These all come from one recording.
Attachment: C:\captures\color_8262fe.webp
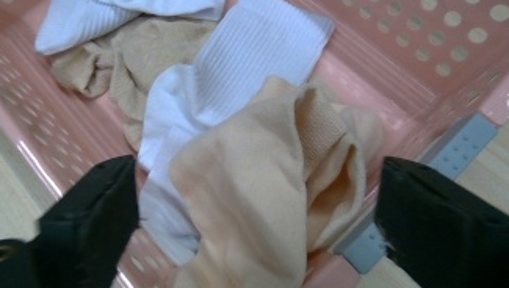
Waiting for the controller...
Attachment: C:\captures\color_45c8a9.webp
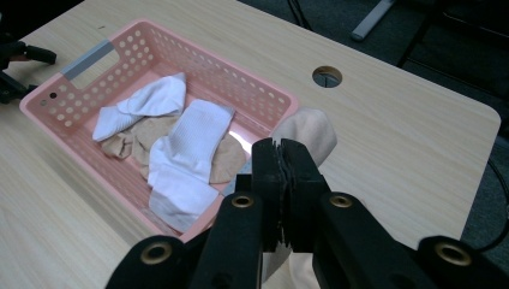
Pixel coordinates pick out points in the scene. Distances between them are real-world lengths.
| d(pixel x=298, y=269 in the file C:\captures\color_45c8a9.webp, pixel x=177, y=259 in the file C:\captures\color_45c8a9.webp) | 0.27 m. |
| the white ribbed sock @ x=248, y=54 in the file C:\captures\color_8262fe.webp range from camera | 0.22 m. |
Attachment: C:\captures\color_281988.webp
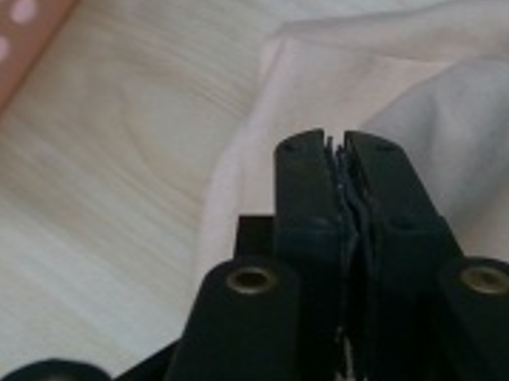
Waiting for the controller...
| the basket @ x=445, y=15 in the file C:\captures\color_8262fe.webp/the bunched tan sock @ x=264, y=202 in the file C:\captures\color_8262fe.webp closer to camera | The bunched tan sock. |
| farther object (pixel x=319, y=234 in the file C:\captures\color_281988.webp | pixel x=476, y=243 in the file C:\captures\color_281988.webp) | Pixel x=476, y=243 in the file C:\captures\color_281988.webp. |
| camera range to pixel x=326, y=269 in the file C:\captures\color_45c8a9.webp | 0.07 m. |
